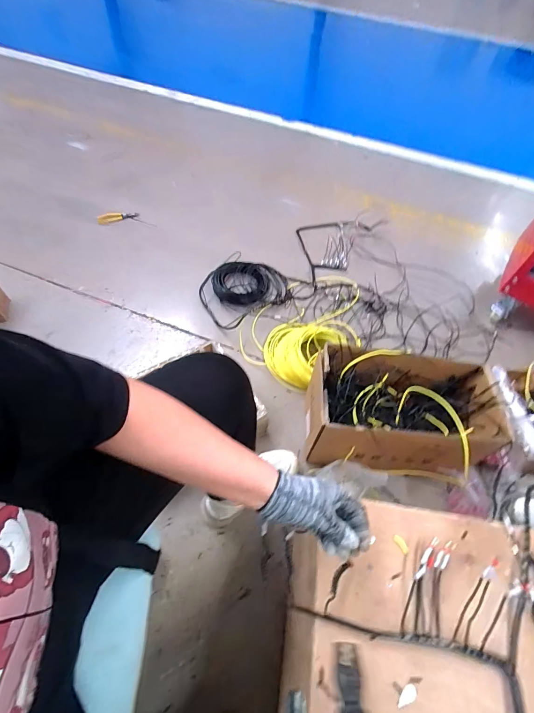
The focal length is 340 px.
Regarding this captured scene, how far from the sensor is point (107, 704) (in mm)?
418

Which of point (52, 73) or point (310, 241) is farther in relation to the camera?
point (52, 73)

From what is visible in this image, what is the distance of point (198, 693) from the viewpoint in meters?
0.62

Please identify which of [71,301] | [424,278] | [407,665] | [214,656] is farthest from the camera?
[424,278]

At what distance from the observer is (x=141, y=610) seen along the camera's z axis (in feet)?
1.63

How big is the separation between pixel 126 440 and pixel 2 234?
1432 mm

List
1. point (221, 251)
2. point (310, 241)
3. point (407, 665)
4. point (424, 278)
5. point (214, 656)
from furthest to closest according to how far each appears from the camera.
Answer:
point (221, 251) → point (310, 241) → point (424, 278) → point (214, 656) → point (407, 665)

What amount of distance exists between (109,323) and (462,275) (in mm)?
1449

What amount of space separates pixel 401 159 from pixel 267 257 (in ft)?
3.64

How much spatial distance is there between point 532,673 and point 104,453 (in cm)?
61.0

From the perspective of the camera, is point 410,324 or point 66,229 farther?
point 66,229

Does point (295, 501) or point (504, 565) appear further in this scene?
point (504, 565)

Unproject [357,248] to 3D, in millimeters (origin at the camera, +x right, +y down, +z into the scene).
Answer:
(369, -438, 1363)

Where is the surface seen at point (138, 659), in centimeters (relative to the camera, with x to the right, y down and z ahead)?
(-18.1, 42.6, 47.0)

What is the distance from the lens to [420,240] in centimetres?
158.0

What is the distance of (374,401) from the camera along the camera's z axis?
0.81 m

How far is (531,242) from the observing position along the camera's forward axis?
3.691 feet

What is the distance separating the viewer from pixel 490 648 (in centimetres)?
43.4

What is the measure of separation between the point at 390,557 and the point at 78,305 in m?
1.12

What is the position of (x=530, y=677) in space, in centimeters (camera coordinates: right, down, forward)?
(34.1, 41.4, 43.4)

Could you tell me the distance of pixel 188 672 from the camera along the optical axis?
0.63 meters

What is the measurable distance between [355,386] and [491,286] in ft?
3.40

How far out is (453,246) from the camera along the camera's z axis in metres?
1.53
